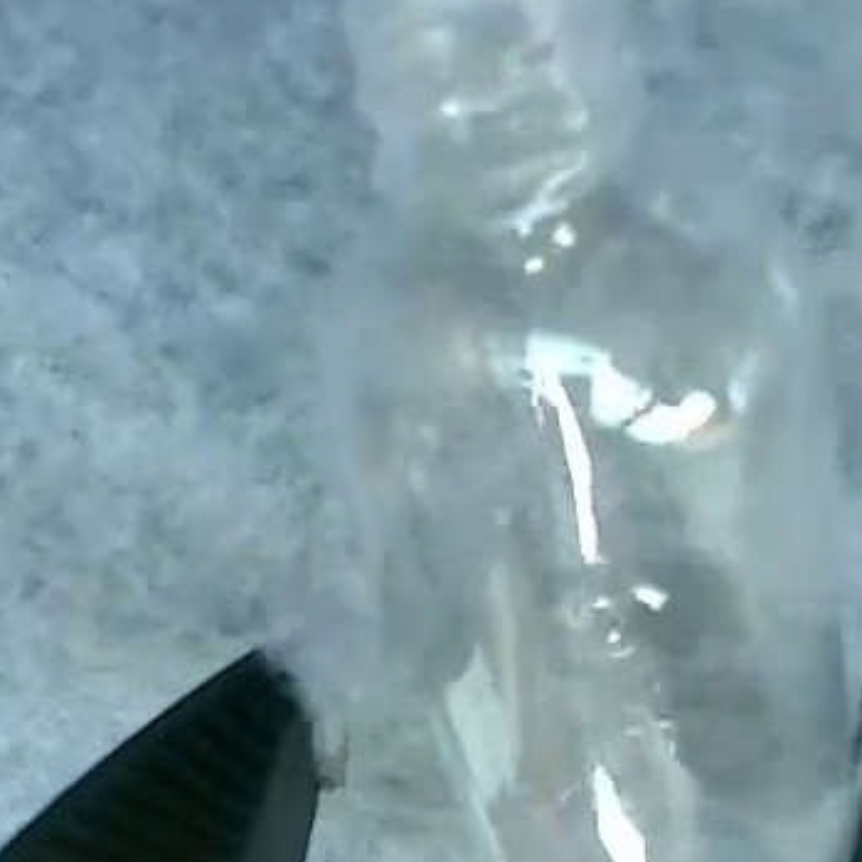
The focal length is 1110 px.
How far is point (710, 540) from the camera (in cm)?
12.1
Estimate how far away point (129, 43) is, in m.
0.102
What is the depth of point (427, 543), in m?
0.131
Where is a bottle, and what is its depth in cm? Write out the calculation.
Location: (589, 434)
Edge pixels: (367, 540), (832, 457)
Size in pixels = √((832 - 367)² + (540 - 457)²) = 472 px
True size ≈ 5.3 cm
Distance = focal length · true size / size in pixels = 1110 · 5.3 / 472 = 12.5 cm
